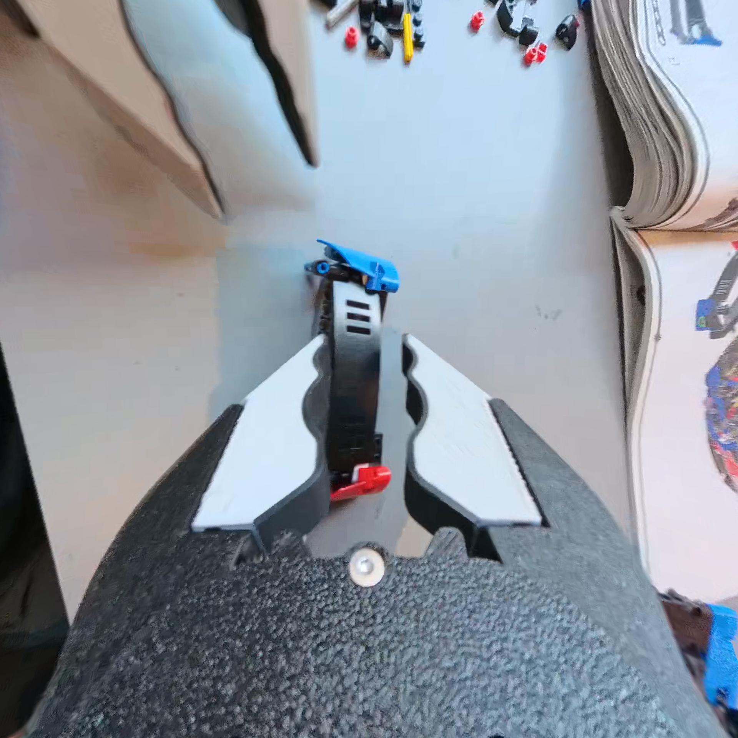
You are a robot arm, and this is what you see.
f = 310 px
The distance from the camera to the black lego panel located at 353,383 comes out to 13 centimeters.
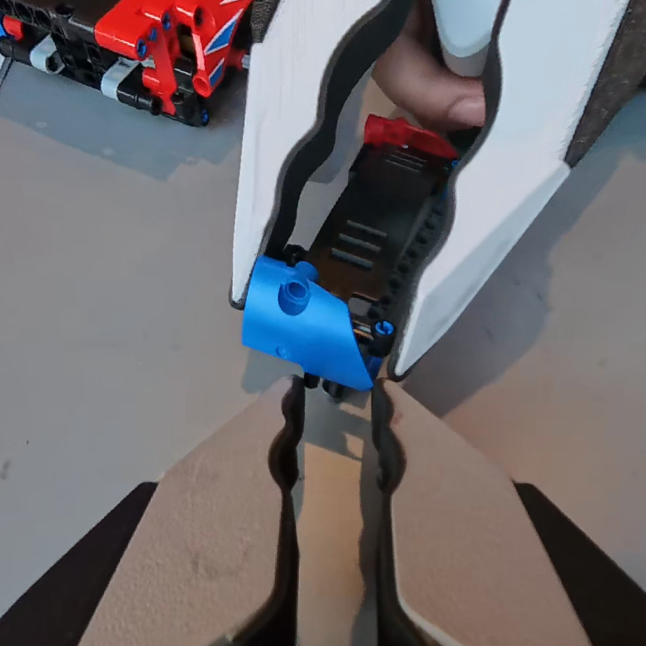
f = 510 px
The distance from the camera to the grey table located at 60,416 comes out to 17 centimeters.
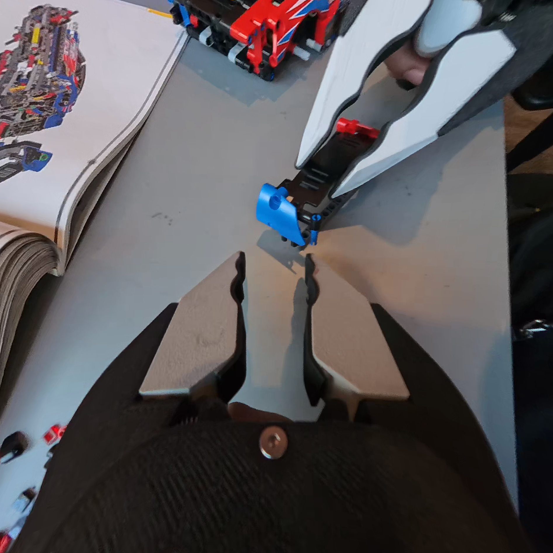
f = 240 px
The distance from the camera to the long dark beam located at 336,205 comes out to 18 centimeters.
